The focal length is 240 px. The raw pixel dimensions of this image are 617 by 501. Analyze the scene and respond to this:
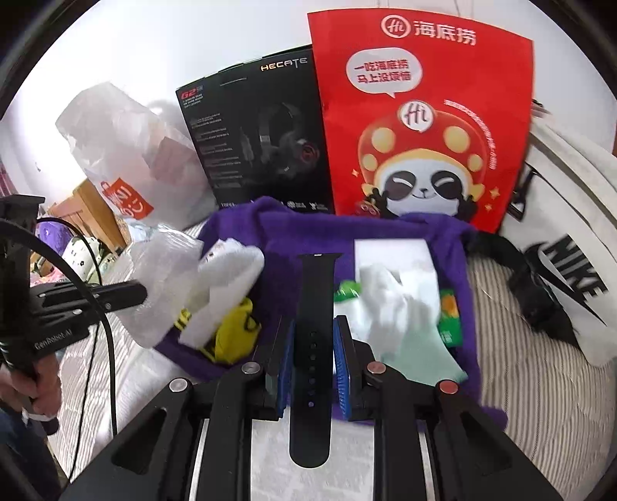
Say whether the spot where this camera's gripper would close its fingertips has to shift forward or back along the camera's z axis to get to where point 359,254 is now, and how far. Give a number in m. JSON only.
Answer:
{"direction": "forward", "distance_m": 0.107}

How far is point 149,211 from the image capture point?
0.320 meters

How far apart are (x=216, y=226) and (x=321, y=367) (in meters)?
0.279

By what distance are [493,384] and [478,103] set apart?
27.2 cm

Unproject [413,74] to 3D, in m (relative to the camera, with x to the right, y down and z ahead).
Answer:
(0.095, -0.179, 0.158)

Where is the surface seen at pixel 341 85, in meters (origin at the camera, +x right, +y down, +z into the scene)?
(0.029, -0.181, 0.193)

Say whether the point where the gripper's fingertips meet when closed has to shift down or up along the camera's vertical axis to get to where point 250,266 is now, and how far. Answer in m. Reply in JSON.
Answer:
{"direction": "up", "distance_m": 0.031}

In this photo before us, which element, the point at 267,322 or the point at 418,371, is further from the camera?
the point at 267,322

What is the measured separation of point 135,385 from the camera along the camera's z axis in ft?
0.636

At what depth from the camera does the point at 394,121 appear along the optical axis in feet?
0.665

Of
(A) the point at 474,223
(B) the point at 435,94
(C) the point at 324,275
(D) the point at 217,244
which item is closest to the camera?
(C) the point at 324,275

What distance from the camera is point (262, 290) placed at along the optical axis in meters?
0.262

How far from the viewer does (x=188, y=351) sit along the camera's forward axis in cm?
19.8

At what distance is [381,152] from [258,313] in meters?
0.219

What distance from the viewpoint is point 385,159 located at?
236 millimetres

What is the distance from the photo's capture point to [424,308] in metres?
0.166

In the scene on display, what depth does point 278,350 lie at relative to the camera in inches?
3.52

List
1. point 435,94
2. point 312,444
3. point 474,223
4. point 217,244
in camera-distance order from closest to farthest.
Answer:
1. point 312,444
2. point 435,94
3. point 474,223
4. point 217,244

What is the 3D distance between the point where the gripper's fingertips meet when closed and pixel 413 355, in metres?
0.089

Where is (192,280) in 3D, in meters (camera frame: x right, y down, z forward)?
(-0.099, 0.015, 0.176)

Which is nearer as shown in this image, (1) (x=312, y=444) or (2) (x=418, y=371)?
(1) (x=312, y=444)

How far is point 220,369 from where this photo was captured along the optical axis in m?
0.178

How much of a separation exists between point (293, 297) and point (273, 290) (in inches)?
1.02

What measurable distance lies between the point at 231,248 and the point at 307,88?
0.731 feet

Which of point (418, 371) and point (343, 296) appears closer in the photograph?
point (418, 371)

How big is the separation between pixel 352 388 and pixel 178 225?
413 mm

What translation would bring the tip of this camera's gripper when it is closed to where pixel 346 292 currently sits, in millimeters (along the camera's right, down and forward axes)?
(28, -8, 84)
